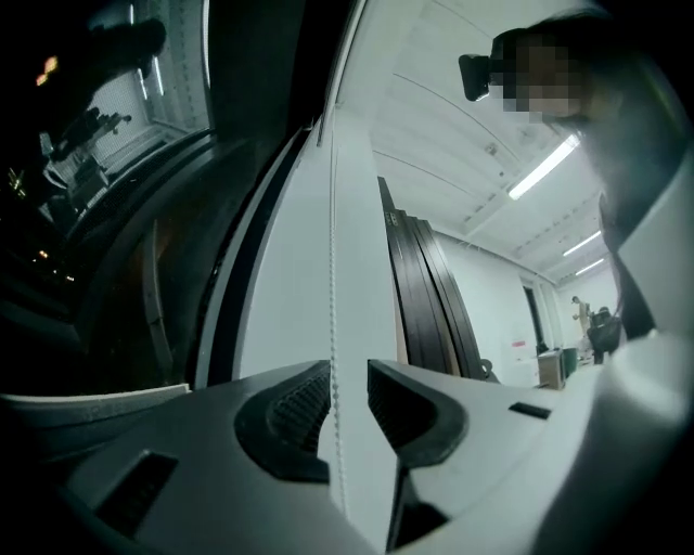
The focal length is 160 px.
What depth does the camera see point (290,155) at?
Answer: 14.2in
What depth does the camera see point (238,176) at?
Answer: 7.9in
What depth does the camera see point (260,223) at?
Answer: 10.2in
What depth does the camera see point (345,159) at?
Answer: 19.0in
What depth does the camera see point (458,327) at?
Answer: 21.3in
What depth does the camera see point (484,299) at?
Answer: 79.0in
